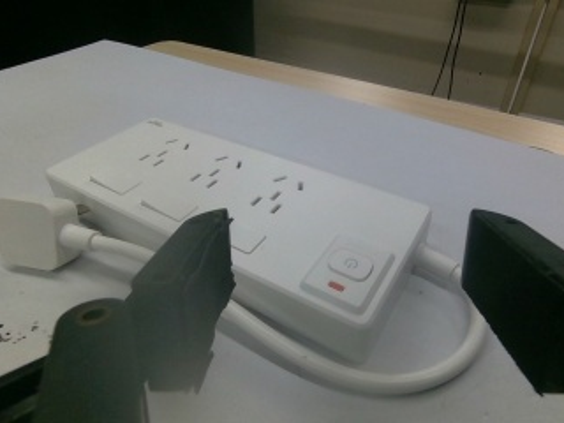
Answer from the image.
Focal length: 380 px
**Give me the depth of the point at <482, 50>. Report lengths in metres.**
Its depth is about 1.188 m.

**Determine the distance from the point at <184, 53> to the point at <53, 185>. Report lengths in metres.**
That's roughly 0.364 m.

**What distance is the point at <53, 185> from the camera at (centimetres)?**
Approximately 24.0 cm.

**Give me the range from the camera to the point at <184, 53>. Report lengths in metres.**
That's 0.541 m.

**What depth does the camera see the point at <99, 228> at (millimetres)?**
Roughly 233 mm.

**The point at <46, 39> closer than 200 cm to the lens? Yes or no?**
yes

